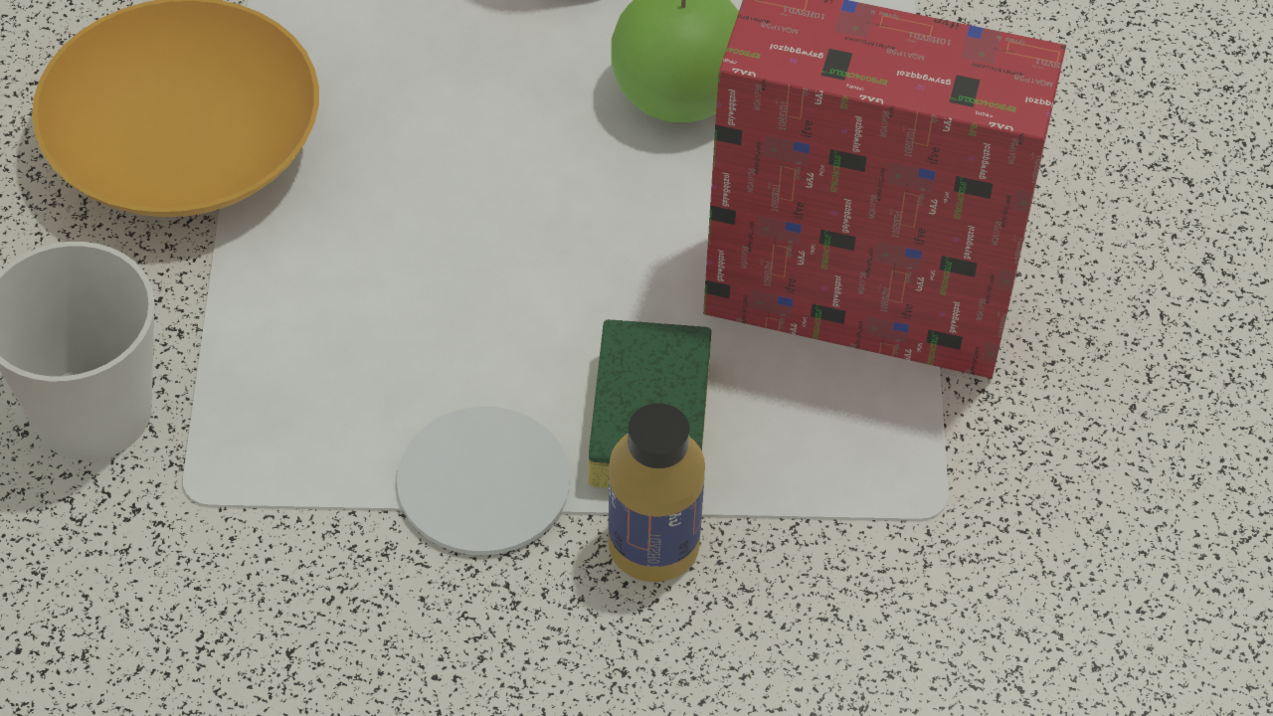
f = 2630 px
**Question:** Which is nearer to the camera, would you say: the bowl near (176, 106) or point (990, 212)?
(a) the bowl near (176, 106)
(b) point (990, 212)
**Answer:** (b) point (990, 212)

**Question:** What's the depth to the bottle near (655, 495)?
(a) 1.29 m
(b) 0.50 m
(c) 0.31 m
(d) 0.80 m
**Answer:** (a) 1.29 m

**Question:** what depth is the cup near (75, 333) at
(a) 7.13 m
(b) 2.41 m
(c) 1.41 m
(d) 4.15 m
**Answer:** (c) 1.41 m

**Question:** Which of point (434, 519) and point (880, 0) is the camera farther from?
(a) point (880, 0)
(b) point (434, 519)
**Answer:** (a) point (880, 0)

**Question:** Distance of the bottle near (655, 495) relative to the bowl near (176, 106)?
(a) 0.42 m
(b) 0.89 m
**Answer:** (a) 0.42 m

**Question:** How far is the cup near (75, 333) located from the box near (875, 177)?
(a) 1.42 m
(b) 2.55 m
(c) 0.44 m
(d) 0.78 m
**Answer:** (c) 0.44 m

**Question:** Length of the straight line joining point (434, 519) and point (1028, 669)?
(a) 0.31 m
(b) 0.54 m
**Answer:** (a) 0.31 m

